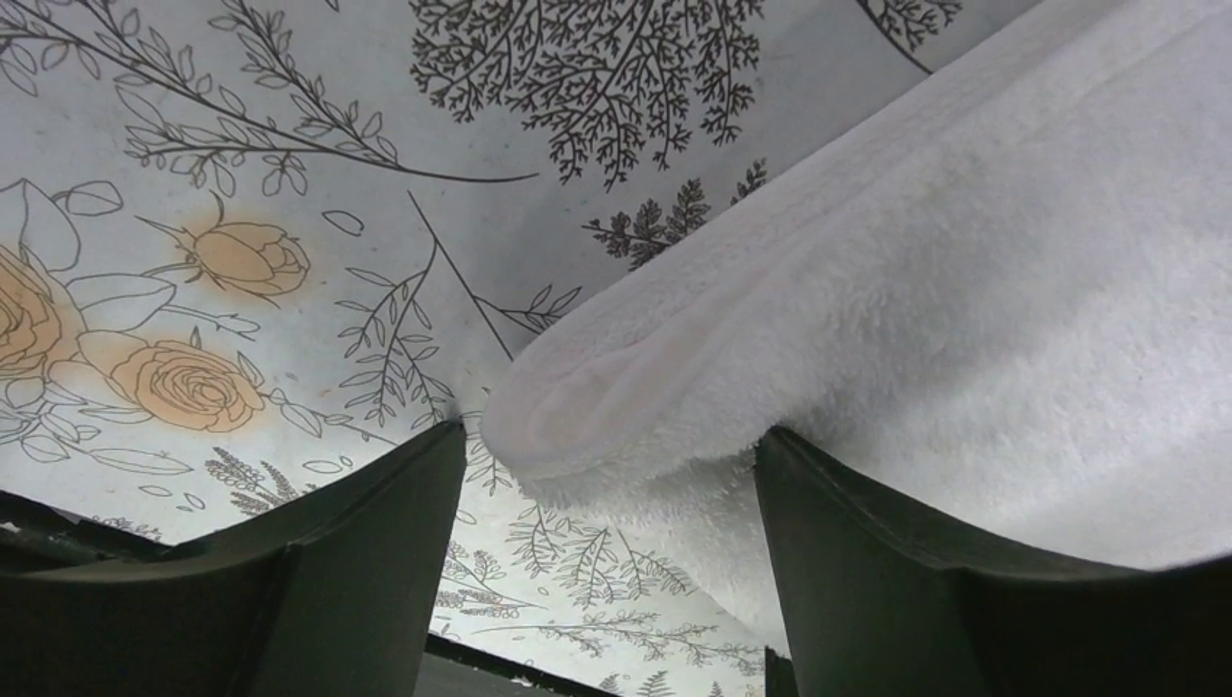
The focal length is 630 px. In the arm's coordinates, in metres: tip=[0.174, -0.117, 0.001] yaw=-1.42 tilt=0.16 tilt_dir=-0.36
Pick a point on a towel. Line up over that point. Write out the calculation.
Towel: at (952, 305)
Where the gripper would land: (608, 436)
Offset right in the image ~ 0.066 m
Offset up in the image ~ 0.042 m
Image right, in the arm's axes = (cos(yaw), sin(yaw)) = (cos(-1.42), sin(-1.42)) = (0.150, -0.989)
Image up, in the arm's axes = (-sin(yaw), cos(yaw)) = (0.989, 0.150)
Move = offset right * image right + offset up * image up = 0.066 * (0.150, -0.989) + 0.042 * (0.989, 0.150) = (0.051, -0.059) m
New position = tip + move = (0.174, -0.117) + (0.051, -0.059) = (0.225, -0.176) m
Length of the move = sqrt(0.051**2 + (-0.059)**2) = 0.078 m
Lined up before the move (within 0.02 m)? 0.078 >= 0.02, so no
